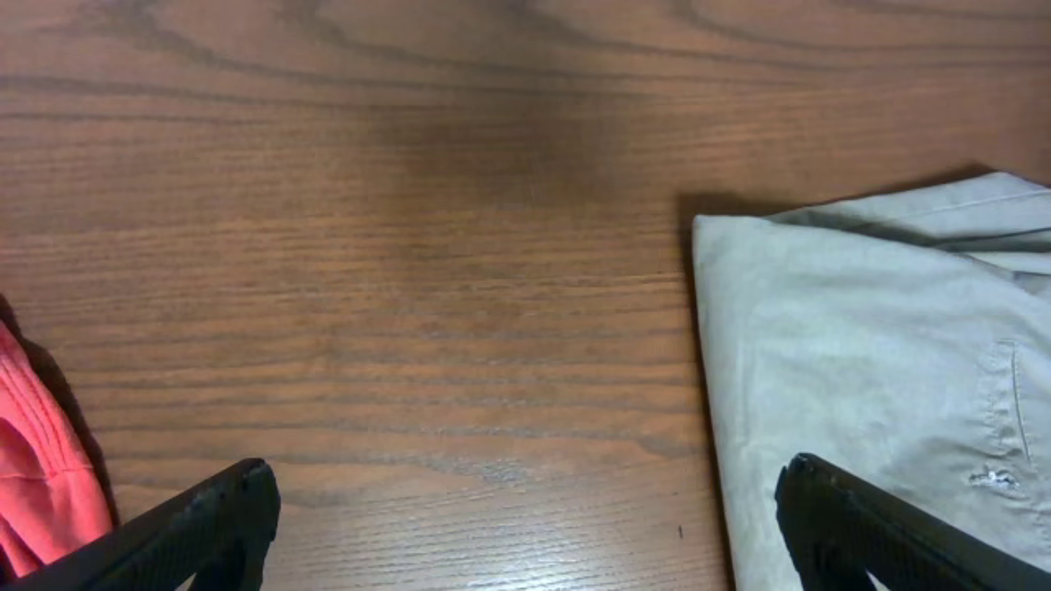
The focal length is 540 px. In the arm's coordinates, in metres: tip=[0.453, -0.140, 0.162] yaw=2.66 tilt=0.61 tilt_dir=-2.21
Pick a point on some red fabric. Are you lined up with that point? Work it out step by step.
Red fabric: at (53, 501)
Going straight down, the gripper lands at: (489, 415)
Error right in the picture ≈ -0.188 m
Error up in the picture ≈ -0.036 m
Picture right, in the arm's axes = (cos(yaw), sin(yaw)) = (cos(2.66), sin(2.66)) = (-0.886, 0.463)
Picture up, in the arm's axes = (-sin(yaw), cos(yaw)) = (-0.463, -0.886)
Move = error right × picture right + error up × picture up = -0.188 × (-0.886, 0.463) + (-0.036) × (-0.463, -0.886) = (0.183, -0.055) m
Goal = tip + move = (0.453, -0.140) + (0.183, -0.055) = (0.636, -0.195) m
Length of the move = √(0.183² + (-0.055)²) = 0.191 m
Lined up (within 0.02 m)? 0.191 ≥ 0.02, so no
